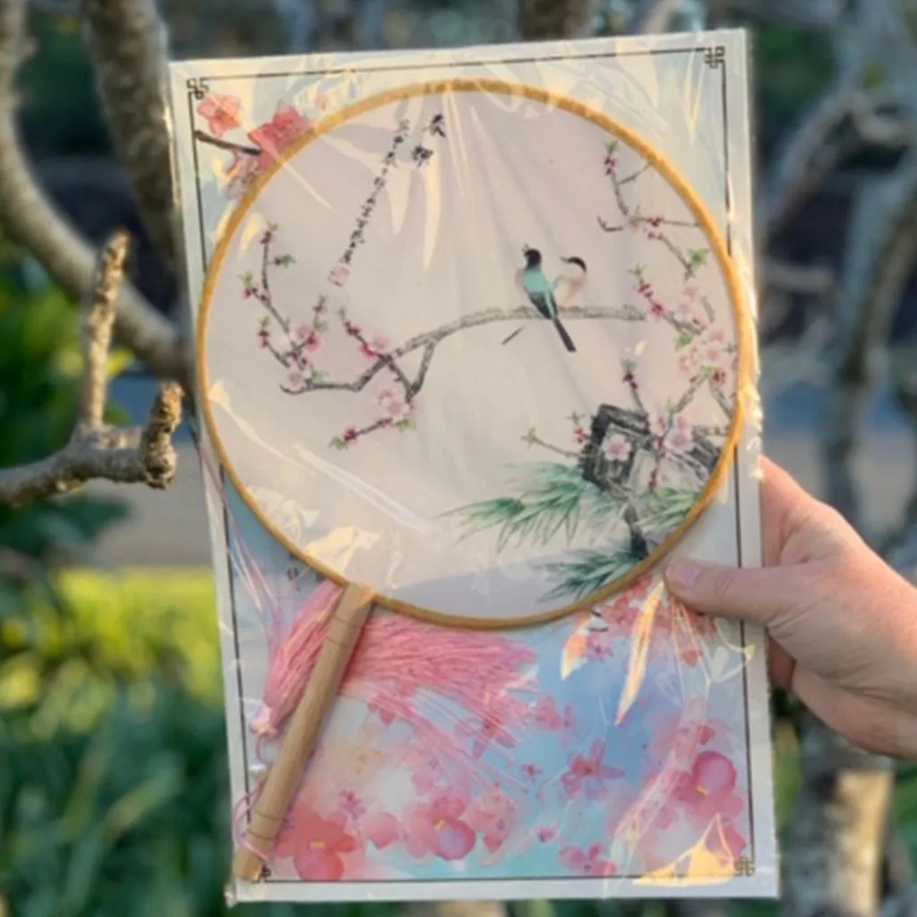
<question>What's the distance from my viewpoint to point column 342, row 305 in centimetres? Round it. Just the number.</question>
<answer>89</answer>
<question>How distant is the round silk fan at column 467, row 366 from point column 819, row 570 in centimetres? Round it. Just the number.</question>
<answer>18</answer>
<question>depth of the round silk fan
[centimetres] Round it. Just the number.</question>
<answer>89</answer>
<question>depth from camera for point column 742, row 58
[centimetres] Round it. Just the number.</question>
<answer>87</answer>
<question>If I'm looking through this camera, how far away is the pink tassel at column 399, row 669 in centimetres? Round it. Just the number.</question>
<answer>90</answer>
<question>Distance of point column 572, row 122 from the lens in centimetres? Round it. Just the number.</question>
<answer>87</answer>
<question>Estimate the distance from the camera to point column 819, row 570. [centimetres] Round it. Just the number.</question>
<answer>90</answer>
<question>What's the distance between point column 572, row 122 and the pink tassel at column 399, row 669 in centimetres? Round it. Just the number.</question>
<answer>25</answer>
